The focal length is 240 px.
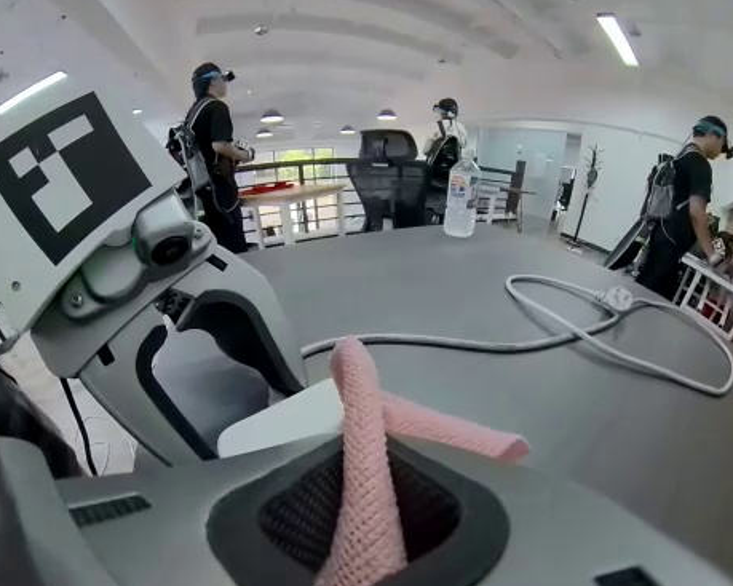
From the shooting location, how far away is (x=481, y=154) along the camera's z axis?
186.84 inches

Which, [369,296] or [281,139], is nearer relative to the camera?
[369,296]

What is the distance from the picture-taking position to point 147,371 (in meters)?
0.086

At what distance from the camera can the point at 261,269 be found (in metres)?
0.390

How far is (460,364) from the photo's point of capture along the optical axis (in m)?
0.193

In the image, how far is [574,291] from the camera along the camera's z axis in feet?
1.028

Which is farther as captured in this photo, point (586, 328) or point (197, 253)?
point (586, 328)

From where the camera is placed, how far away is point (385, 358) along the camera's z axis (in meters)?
0.202

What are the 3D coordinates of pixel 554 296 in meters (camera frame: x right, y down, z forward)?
(0.277, 0.001, 0.302)

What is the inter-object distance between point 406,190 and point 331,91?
470.5 centimetres

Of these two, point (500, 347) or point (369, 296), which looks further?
point (369, 296)

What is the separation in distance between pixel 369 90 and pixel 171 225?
19.589ft

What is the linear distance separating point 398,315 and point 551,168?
5.938 meters

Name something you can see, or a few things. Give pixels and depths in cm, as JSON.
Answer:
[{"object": "power strip", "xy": [291, 417], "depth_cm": 11.9}, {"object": "cloth", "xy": [366, 465], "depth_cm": 7.2}]

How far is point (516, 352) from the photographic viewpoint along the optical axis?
205 mm

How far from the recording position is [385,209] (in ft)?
4.755

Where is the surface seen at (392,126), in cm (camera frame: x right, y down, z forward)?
(55.9, -368.4, 479.3)

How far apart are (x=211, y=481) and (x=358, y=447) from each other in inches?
1.99
